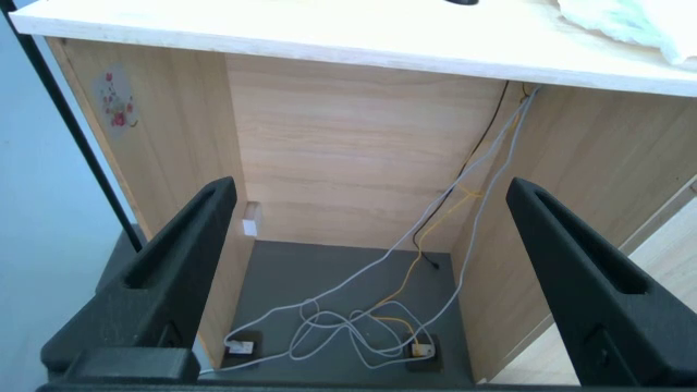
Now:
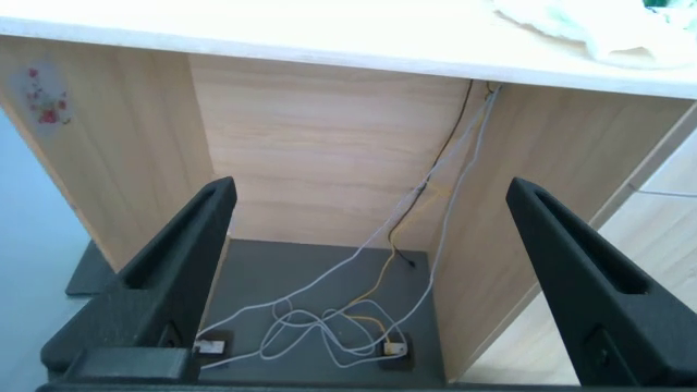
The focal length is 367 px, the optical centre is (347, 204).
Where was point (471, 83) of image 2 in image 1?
[506, 85]
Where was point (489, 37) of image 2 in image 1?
[563, 43]
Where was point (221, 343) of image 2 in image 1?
[250, 344]
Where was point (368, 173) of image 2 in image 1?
[397, 175]
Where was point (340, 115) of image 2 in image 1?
[373, 118]
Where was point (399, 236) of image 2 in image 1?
[426, 239]
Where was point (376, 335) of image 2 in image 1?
[403, 337]
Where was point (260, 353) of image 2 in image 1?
[290, 353]
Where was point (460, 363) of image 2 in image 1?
[491, 364]
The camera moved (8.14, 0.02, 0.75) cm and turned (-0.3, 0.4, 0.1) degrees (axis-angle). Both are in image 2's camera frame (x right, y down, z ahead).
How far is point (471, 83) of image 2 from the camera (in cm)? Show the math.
In image 1: (506, 85)
Lens distortion: small
Corrected for the turn = (506, 85) rotated by (0.3, -0.4, -0.1) degrees = (503, 83)
Parallax in x = 503 − 471 = 32 px
Pixels from centre = 503 − 347 = 156 px
Depth = (focal length × move right − pixels from centre × move ahead) / parallax = (367 × 8.14 − 156 × 0.75) / 32 = (2987.38 − 117) / 32 = 2870.38 / 32 = 89.7 cm
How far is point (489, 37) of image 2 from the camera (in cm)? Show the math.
In image 1: (563, 43)
Lens distortion: small
Corrected for the turn = (563, 43) rotated by (0.3, -0.4, -0.1) degrees = (560, 41)
Parallax in x = 560 − 489 = 71 px
Pixels from centre = 560 − 347 = 213 px
Depth = (focal length × move right − pixels from centre × move ahead) / parallax = (367 × 8.14 − 213 × 0.75) / 71 = (2987.38 − 159.75) / 71 = 2827.63 / 71 = 39.8 cm
